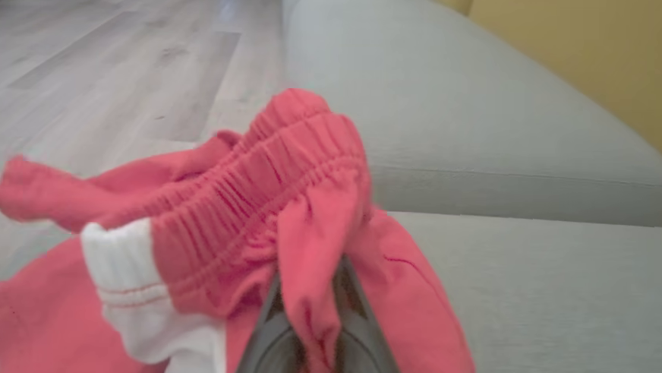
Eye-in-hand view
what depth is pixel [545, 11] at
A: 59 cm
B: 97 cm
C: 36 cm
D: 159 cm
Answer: B
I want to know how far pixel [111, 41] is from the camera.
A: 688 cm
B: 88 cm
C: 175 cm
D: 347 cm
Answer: C
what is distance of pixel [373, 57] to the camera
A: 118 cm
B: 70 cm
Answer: B
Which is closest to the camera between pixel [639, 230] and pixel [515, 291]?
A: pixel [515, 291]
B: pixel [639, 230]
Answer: A
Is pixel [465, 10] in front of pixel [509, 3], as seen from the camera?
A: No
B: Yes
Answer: A
